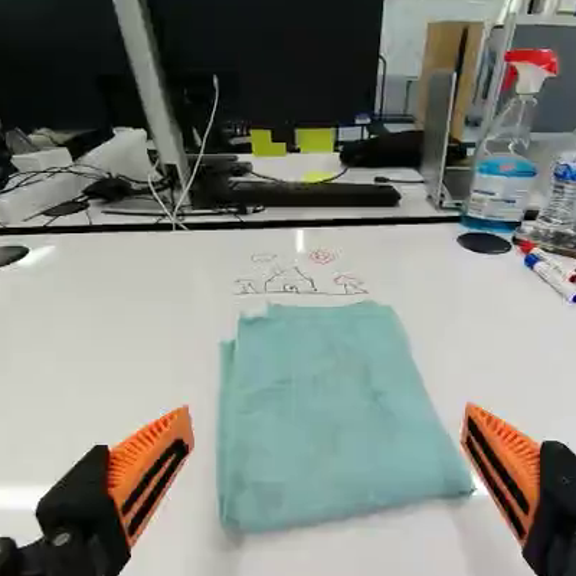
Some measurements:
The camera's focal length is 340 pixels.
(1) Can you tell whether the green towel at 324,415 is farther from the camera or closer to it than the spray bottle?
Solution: closer
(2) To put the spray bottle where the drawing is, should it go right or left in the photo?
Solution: left
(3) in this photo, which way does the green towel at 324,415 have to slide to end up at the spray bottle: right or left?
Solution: right
